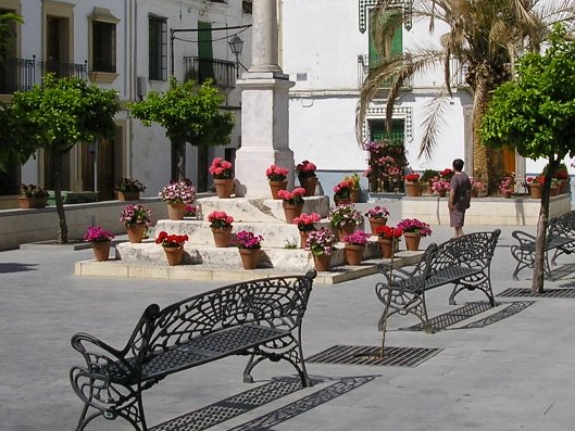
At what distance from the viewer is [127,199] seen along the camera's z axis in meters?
24.9

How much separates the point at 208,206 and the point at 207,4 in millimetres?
20079

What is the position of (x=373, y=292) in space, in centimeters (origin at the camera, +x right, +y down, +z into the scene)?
(102, 91, 1354)

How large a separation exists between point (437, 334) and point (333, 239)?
441 centimetres

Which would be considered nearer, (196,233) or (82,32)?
(196,233)

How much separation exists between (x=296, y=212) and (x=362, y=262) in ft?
3.96

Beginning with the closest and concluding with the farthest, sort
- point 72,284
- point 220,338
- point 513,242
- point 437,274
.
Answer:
point 220,338
point 437,274
point 72,284
point 513,242

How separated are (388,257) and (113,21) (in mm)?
16443

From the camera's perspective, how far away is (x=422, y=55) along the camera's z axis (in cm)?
2504

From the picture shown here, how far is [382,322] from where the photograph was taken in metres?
9.80

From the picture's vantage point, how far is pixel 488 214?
24.0 metres

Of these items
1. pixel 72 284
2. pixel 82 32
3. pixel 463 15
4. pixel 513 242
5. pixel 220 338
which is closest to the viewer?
pixel 220 338

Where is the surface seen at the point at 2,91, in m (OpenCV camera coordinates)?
(-6.74, -2.93, 26.64)

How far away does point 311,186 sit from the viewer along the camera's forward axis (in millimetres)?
16508

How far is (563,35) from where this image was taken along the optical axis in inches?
547

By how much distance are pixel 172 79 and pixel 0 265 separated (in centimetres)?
1095

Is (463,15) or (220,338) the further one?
(463,15)

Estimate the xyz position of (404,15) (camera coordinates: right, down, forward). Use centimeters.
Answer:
(246, -420, 2372)

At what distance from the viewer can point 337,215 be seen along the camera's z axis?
15.6m

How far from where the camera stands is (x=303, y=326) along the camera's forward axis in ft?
36.2

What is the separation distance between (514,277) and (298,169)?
3.67 metres

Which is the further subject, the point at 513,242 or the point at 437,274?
the point at 513,242

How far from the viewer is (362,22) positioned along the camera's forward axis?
3276 centimetres
